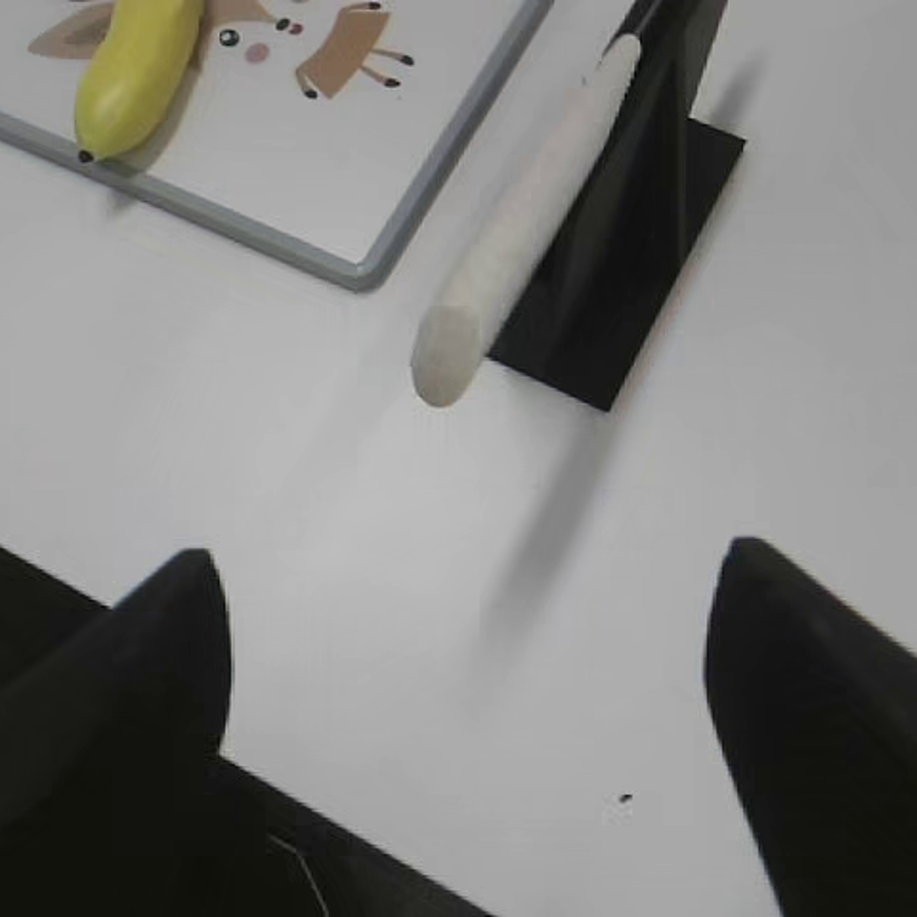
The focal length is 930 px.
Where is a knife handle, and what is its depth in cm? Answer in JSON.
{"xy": [526, 222], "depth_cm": 25.1}
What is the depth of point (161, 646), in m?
0.10
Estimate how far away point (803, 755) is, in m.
0.09
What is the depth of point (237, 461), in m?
0.38
